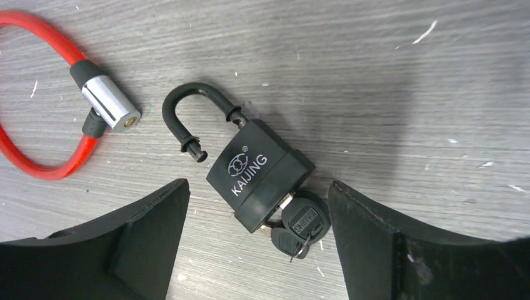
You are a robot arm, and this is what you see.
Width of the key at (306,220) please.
The key at (306,220) is roughly 1.1 in across.

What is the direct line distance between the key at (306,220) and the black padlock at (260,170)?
The vector from the key at (306,220) to the black padlock at (260,170) has a length of 1.6 in.

